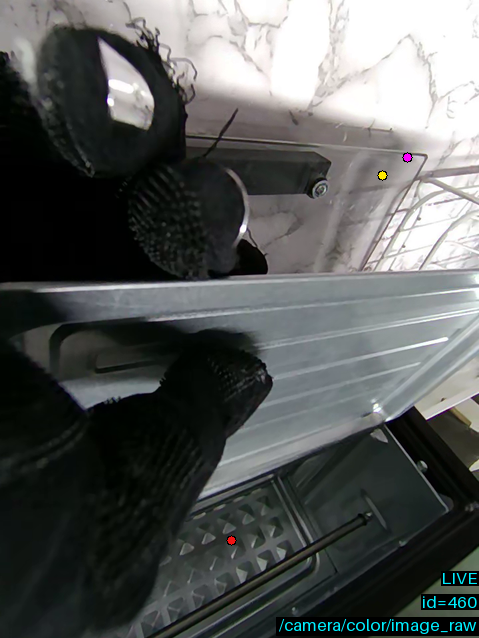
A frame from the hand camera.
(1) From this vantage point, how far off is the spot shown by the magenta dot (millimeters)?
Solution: Approximately 244 mm
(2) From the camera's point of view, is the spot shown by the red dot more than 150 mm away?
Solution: Yes
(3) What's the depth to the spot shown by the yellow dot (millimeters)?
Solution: Approximately 245 mm
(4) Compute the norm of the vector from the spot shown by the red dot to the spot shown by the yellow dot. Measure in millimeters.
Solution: Approximately 328 mm
